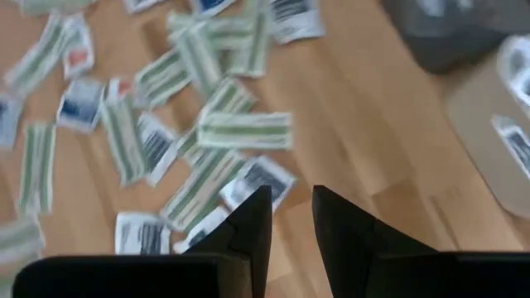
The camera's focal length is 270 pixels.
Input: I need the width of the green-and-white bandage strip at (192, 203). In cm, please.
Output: 3.3cm
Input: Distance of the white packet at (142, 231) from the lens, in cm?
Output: 24.4cm
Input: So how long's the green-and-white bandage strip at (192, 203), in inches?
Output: 3.5in
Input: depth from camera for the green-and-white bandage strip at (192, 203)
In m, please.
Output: 0.243m
